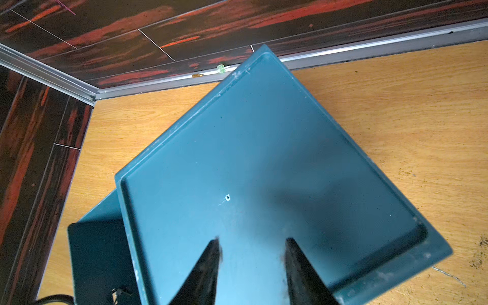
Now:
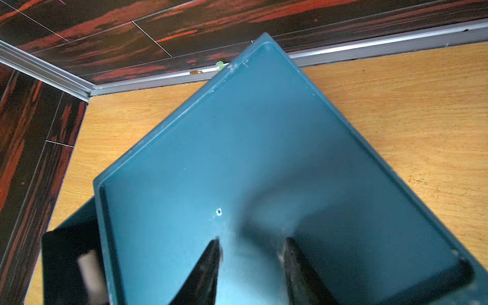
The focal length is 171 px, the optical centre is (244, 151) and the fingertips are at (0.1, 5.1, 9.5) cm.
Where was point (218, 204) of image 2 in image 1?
[226, 191]
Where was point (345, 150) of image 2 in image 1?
[331, 144]
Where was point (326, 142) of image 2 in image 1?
[315, 137]
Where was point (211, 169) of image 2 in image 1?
[219, 162]
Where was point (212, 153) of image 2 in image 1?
[220, 149]
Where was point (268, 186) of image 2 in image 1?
[268, 174]
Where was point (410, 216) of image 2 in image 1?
[380, 193]
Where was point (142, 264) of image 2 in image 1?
[163, 244]
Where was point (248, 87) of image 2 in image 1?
[249, 92]
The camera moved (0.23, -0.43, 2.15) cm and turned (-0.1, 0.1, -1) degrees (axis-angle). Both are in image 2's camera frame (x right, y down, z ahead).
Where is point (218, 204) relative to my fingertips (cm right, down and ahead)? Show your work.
In image 1: (226, 191)
Lens distortion: small
With the camera's turn undone = (226, 191) rotated by (0.1, -0.1, 1) degrees = (225, 190)
Shift in y = 190 - 204 = -14 px
Pixels from centre = 190 - 151 = 39 px
Depth = (focal length * move down - pixels from centre * move ahead) / shift = (171 * (-0.43) - 39 * 2.15) / (-14) = (-73.53 - 83.85) / (-14) = -157.38 / (-14) = 11.2 cm
Right of the camera ~ -1.7 cm
Down from the camera ~ 3.2 cm
From the fingertips = (right, down, depth) - fingertips = (-1.7, 3.2, 11.2) - (0.1, 5.1, 9.5) = (-1.8, -1.9, 1.7) cm
Between the fingers? no
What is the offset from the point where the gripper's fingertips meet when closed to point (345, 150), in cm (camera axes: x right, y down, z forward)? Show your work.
In image 1: (331, 144)
Lens distortion: small
With the camera's turn undone = (331, 144) rotated by (0.1, -0.1, 1) degrees = (331, 145)
Shift in x = 331 - 345 = -14 px
Pixels from centre = 331 - 244 = 87 px
Depth = (focal length * move right - pixels from centre * move ahead) / shift = (171 * 0.23 - 87 * 2.15) / (-14) = (39.33 - 187.05) / (-14) = -147.72 / (-14) = 10.6 cm
Right of the camera = (x - centre x) * depth / focal length = (345 - 244) * 10.6 / 171 = 6.3 cm
Down from the camera = (y - centre y) * depth / focal length = (150 - 151) * 10.6 / 171 = -0.1 cm
From the fingertips = (right, down, depth) - fingertips = (6.3, -0.1, 10.6) - (0.1, 5.1, 9.5) = (6.2, -5.2, 1.1) cm
Between the fingers? no
